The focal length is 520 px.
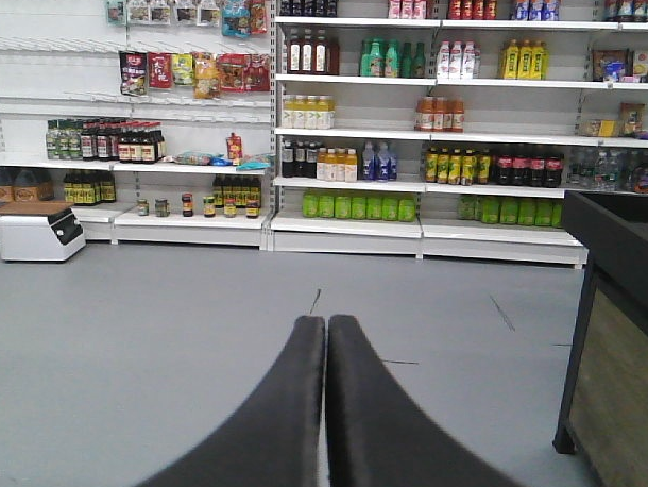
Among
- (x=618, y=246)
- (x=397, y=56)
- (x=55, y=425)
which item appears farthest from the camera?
(x=397, y=56)

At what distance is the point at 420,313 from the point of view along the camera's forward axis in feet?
7.702

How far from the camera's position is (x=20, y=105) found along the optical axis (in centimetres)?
330.7

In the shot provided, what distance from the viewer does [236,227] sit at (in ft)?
9.994

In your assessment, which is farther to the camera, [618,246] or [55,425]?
[55,425]

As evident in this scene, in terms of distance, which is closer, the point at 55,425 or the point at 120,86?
the point at 55,425

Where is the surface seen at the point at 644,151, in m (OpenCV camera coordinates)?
(1.777, -0.512, 2.920)

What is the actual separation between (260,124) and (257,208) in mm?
536

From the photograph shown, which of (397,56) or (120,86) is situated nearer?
(397,56)

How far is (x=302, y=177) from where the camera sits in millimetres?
3119

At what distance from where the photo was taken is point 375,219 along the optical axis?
3.182 metres

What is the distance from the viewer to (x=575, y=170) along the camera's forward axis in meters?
3.113

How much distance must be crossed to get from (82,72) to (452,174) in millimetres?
2323

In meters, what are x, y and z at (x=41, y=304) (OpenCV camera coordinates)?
(-1.225, 0.264, 2.324)

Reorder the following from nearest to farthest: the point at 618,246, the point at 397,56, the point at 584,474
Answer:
1. the point at 618,246
2. the point at 584,474
3. the point at 397,56

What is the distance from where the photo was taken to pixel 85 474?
1.378m

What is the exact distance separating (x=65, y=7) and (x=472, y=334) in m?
2.921

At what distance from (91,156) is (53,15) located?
0.865 metres

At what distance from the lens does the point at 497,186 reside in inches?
118.10

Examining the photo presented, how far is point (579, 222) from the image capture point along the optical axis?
50.78 inches

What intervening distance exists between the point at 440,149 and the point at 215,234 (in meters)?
1.410

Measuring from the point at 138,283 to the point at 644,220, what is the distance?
6.960ft

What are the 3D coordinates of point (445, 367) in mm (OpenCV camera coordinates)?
(438, 446, 1921)
